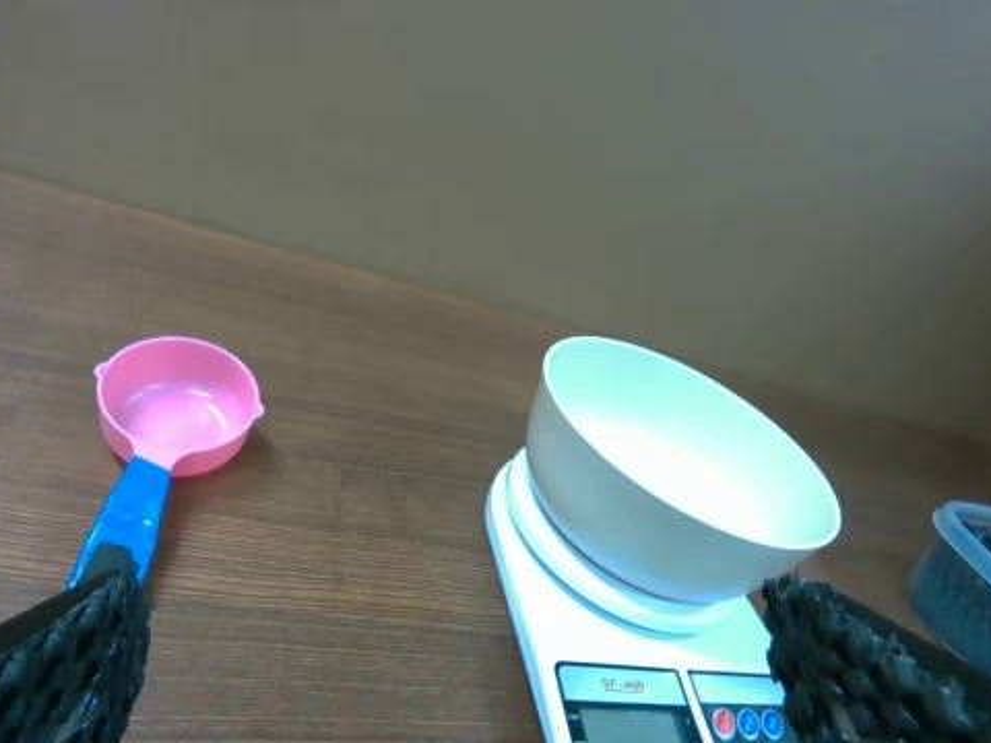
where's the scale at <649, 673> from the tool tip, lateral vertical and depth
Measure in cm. right: 8.0 / down: 18.5 / forward: 14.2
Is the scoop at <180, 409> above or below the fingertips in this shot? above
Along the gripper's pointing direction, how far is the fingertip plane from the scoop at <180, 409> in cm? 23.4
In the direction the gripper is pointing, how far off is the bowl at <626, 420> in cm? 29.1
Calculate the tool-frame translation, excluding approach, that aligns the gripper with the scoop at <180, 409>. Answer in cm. left: 15.3 / down: 9.8
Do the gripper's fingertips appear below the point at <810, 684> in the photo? no
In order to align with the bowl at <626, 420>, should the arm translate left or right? right
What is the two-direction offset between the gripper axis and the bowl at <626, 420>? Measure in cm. right: 9.4 / down: 13.7
